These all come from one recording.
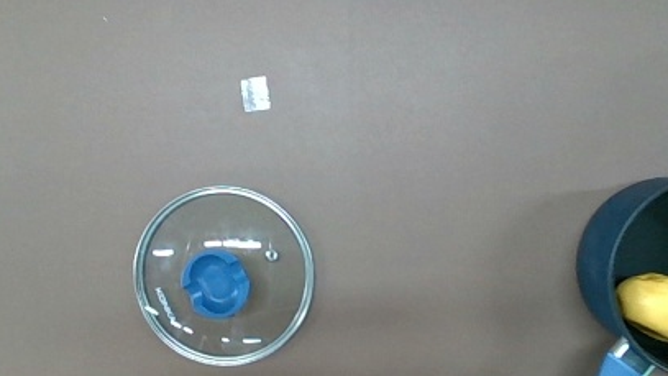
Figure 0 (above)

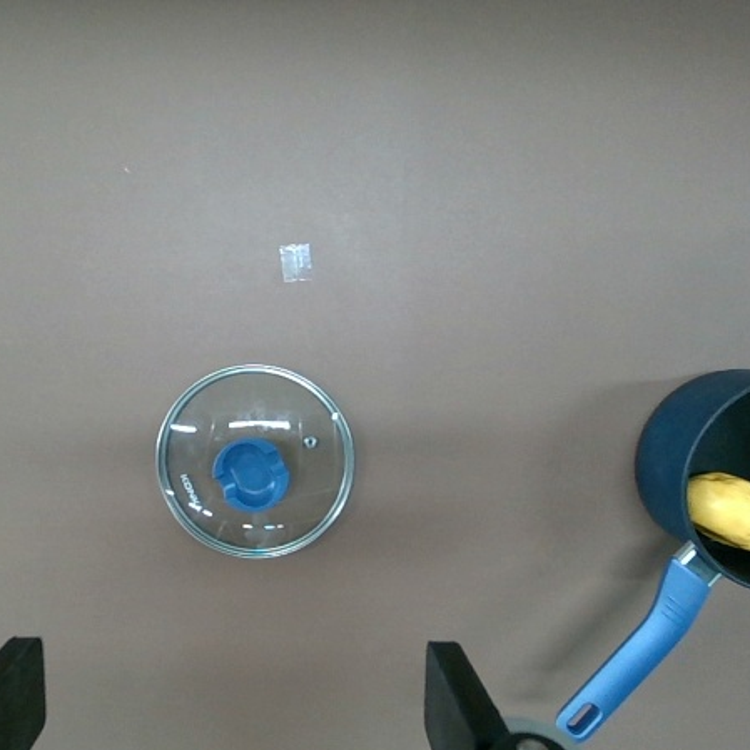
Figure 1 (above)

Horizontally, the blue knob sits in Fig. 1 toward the left.
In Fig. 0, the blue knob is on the left.
